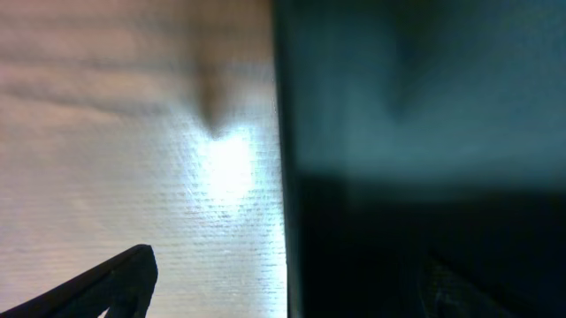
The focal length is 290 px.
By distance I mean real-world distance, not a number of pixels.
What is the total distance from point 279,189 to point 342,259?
0.060m

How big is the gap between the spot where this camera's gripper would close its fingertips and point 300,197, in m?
0.055

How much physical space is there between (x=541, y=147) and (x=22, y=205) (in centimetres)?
26.3

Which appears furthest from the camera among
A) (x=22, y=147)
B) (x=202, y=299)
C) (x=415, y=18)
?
(x=202, y=299)

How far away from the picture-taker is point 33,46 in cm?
11.5

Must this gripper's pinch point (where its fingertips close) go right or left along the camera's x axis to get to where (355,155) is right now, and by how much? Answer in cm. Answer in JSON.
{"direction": "right", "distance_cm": 3.5}

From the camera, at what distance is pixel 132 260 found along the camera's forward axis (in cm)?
8.3

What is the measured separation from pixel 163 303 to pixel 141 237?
5.6cm

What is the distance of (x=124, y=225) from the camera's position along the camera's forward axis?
157 mm

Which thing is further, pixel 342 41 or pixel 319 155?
pixel 319 155

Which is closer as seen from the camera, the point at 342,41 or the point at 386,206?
the point at 342,41

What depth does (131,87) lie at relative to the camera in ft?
0.402

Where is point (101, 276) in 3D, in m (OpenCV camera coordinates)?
(-0.045, 0.029, 0.070)

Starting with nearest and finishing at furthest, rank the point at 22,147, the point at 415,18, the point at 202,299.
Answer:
the point at 415,18, the point at 22,147, the point at 202,299

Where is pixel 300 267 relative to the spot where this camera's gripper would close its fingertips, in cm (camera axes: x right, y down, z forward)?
(1.0, 3.0, 7.5)

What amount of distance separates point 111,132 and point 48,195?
55 millimetres

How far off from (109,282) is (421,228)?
147 mm

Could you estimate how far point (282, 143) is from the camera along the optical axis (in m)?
0.134

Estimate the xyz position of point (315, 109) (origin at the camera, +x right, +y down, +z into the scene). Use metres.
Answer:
(0.013, -0.022, 0.127)

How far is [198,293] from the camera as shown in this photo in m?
0.181

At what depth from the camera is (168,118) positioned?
5.07 inches

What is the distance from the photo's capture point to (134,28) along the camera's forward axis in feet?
0.367

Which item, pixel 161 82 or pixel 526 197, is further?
pixel 526 197

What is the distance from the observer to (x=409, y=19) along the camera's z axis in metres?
0.111

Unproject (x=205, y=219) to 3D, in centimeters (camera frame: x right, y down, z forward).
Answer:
(-4.3, 3.2, 15.5)

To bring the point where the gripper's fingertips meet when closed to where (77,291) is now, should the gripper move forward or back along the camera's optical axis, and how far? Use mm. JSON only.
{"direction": "back", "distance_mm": 32}
